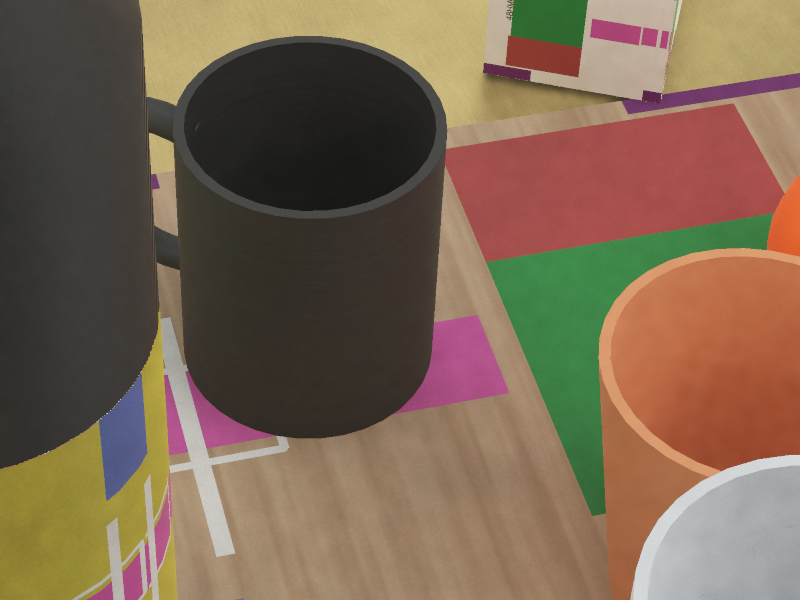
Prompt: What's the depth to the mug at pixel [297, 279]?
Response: 59.5 centimetres

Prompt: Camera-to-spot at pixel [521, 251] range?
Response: 70.0 centimetres

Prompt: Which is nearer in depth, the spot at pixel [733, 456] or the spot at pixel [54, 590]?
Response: the spot at pixel [54, 590]

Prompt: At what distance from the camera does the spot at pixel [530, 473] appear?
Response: 63.7 centimetres

